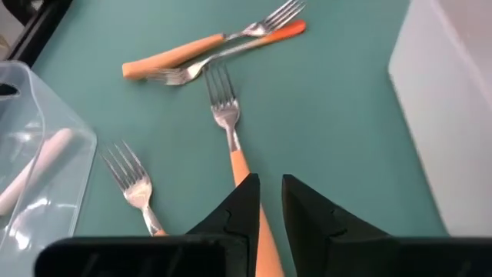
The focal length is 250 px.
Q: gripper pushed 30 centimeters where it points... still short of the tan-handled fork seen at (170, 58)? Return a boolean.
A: false
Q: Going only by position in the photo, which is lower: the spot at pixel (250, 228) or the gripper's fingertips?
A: the spot at pixel (250, 228)
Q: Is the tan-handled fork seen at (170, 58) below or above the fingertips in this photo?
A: above
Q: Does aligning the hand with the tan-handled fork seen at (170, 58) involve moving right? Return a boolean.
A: false
